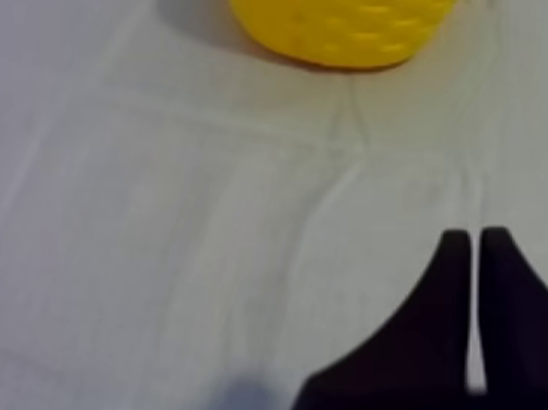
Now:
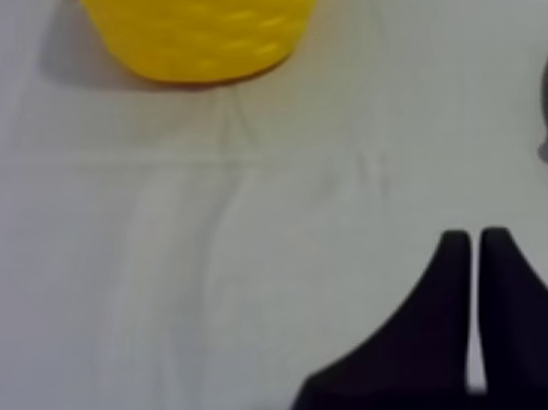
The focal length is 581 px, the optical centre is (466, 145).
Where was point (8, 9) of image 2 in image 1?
out of view
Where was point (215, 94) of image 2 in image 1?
[331, 79]
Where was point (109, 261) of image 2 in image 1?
[193, 218]
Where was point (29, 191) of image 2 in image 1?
[121, 129]
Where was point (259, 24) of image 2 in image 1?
[392, 22]
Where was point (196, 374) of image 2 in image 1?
[260, 350]
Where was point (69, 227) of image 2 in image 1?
[157, 174]
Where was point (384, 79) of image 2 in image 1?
[499, 103]
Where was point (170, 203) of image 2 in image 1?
[267, 176]
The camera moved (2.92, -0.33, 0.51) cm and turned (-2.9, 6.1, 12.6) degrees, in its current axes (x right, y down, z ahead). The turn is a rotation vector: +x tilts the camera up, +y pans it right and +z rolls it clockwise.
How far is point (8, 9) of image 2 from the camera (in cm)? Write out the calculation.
Match in image 1: out of view, so can't triangulate
Estimated depth ≈ 39.0 cm
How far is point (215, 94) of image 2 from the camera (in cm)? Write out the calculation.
Match in image 1: (331, 79)
Lens distortion: too large to triangulate
Estimated depth ≈ 37.6 cm
